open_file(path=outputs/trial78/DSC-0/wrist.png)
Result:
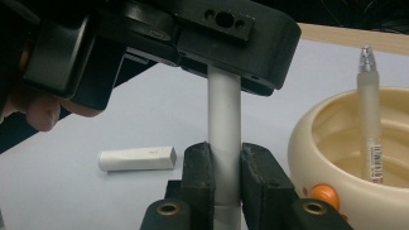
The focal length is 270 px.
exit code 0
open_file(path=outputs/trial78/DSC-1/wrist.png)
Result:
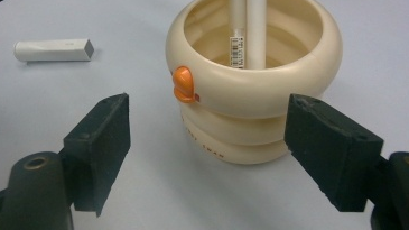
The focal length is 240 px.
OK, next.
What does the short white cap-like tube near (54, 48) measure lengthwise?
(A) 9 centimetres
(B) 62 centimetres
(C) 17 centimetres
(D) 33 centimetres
(A)
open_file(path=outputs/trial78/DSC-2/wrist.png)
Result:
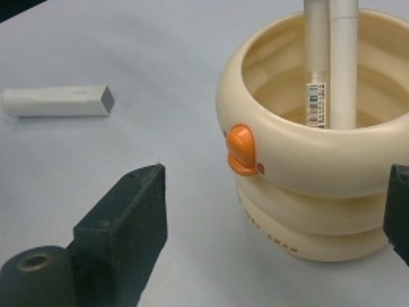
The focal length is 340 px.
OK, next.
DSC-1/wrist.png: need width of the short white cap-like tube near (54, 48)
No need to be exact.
2 centimetres.
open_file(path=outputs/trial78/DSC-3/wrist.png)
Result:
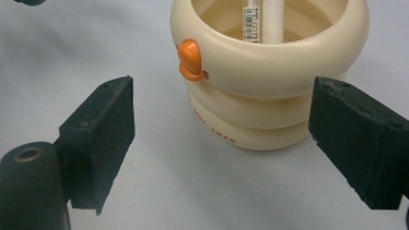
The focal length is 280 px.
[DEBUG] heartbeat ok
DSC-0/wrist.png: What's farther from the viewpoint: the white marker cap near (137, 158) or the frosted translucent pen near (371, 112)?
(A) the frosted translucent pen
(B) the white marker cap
(B)
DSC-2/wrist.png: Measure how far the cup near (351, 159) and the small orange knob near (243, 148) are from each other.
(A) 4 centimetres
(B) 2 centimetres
(A)
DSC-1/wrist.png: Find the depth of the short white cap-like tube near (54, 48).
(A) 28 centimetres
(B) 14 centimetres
(A)
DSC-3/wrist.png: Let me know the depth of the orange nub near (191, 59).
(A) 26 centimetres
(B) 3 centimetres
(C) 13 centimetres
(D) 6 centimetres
(C)
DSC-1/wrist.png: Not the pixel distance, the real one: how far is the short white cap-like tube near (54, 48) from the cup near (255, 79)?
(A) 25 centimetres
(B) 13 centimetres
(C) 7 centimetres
(A)
